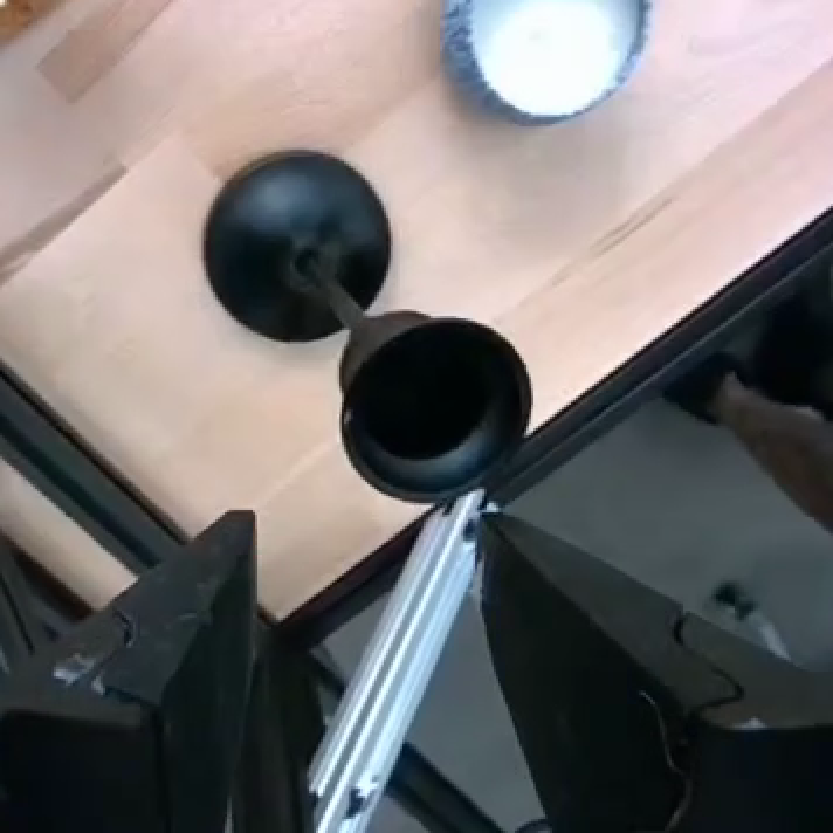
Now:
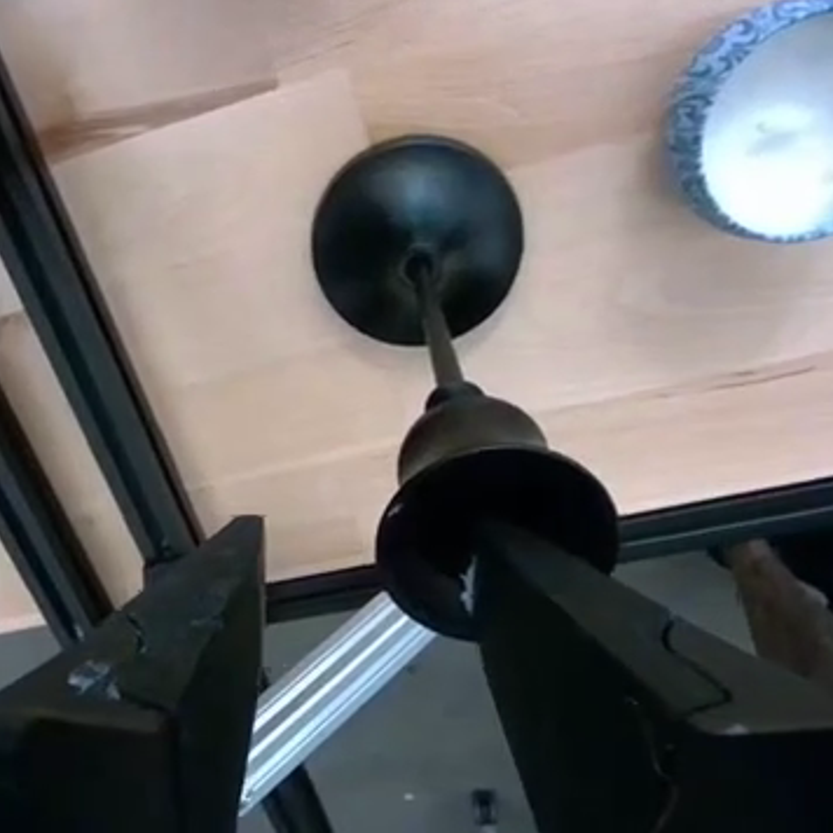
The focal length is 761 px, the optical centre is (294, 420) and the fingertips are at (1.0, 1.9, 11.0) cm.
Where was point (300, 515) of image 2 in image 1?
[310, 521]
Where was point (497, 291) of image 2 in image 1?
[381, 253]
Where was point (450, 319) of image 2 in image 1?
[353, 291]
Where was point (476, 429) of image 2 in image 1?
[381, 332]
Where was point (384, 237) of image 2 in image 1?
[270, 251]
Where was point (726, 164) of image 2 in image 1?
[506, 72]
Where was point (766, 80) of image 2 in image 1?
out of view
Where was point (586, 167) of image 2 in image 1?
[405, 124]
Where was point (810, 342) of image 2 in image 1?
[655, 181]
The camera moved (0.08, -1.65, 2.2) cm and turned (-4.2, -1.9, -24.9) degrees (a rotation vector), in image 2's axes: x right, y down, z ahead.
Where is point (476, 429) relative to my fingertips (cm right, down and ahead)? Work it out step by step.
Same point in image 1: (381, 332)
Lens distortion: small
Corrected for the turn = (381, 332) rotated by (4.2, 1.9, 24.9) degrees = (448, 327)
Disparity in y = 327 − 429 = -102 px
Pixels from centre = 327 − 420 = -93 px
Depth = (focal length × move down − pixels from centre × move ahead) ÷ disparity = (761 × (-1.65) − (-93) × 2.2) ÷ (-102) = (-1255.65 − (-204.6)) ÷ (-102) = -1051.05 ÷ (-102) = 10.3 cm
Right of the camera = (x − centre x) × depth ÷ focal length = (476 − 294) × 10.3 ÷ 761 = 2.5 cm
Down from the camera = (y − centre y) × depth ÷ focal length = (429 − 420) × 10.3 ÷ 761 = 0.1 cm
Offset = (right, down, depth) − fingertips = (2.5, 0.1, 10.3) − (1.0, 1.9, 11.0) = (1.5, -1.8, -0.7) cm
Is that point where the fingertips would close? no
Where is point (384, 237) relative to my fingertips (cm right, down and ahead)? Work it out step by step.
Same point in image 1: (270, 251)
Lens distortion: small
Corrected for the turn = (270, 251) rotated by (4.2, 1.9, 24.9) degrees = (381, 204)
Disparity in y = 204 − 237 = -33 px
Pixels from centre = 204 − 420 = -216 px
Depth = (focal length × move down − pixels from centre × move ahead) ÷ disparity = (761 × (-1.65) − (-216) × 2.2) ÷ (-33) = (-1255.65 − (-475.2)) ÷ (-33) = -780.45 ÷ (-33) = 23.7 cm
Right of the camera = (x − centre x) × depth ÷ focal length = (384 − 294) × 23.7 ÷ 761 = 2.8 cm
Down from the camera = (y − centre y) × depth ÷ focal length = (237 − 420) × 23.7 ÷ 761 = -5.7 cm
Offset = (right, down, depth) − fingertips = (2.8, -5.7, 23.7) − (1.0, 1.9, 11.0) = (1.8, -7.6, 12.7) cm
Is that point where the fingertips would close? no
